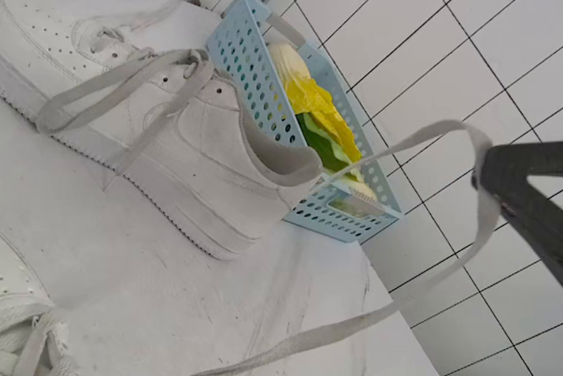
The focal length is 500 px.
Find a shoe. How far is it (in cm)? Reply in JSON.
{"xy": [170, 130], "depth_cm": 36.1}
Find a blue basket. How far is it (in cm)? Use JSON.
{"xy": [337, 213], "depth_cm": 56.7}
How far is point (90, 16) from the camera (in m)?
0.483
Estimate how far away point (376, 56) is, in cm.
70.1
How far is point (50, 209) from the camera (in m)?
0.335
